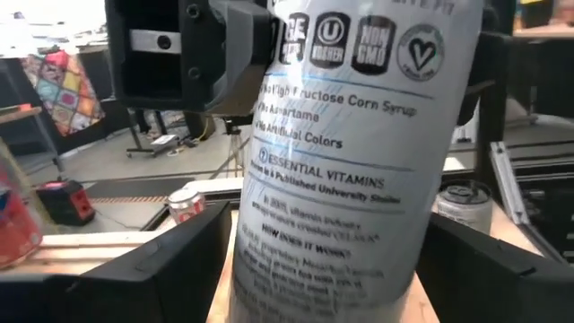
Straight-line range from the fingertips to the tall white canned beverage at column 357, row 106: 5.9 centimeters.
